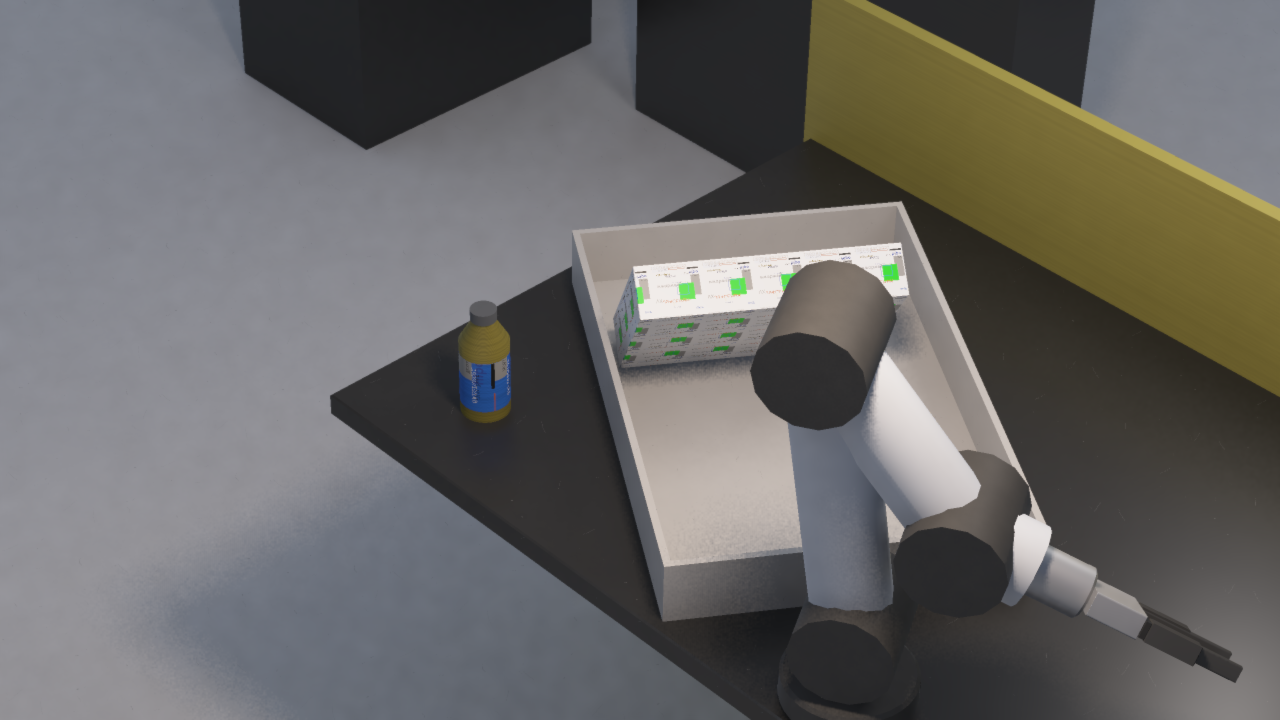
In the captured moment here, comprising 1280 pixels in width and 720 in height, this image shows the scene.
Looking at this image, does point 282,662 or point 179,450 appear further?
point 179,450

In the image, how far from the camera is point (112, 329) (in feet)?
14.208

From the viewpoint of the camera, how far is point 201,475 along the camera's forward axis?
404.8cm

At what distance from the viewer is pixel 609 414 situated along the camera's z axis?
3033 millimetres

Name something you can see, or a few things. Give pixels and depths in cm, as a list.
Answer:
- bottle [484, 366]: 298.7 cm

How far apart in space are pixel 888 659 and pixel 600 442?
55.0cm

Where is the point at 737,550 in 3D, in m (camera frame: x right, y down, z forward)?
(0.103, 0.201, 2.867)

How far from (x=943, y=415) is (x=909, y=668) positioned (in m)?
0.449

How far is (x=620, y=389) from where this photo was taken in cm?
296.6

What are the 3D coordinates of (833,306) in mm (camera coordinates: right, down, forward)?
(171, -47, 2412)

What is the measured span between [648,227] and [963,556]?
86.4 cm

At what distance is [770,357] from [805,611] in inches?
12.59

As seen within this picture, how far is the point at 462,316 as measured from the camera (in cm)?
437.3

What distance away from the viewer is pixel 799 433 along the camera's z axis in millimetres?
2480

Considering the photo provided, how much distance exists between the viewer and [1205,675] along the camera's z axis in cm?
273.3

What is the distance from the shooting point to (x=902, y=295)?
9.730ft

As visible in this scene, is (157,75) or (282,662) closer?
(282,662)
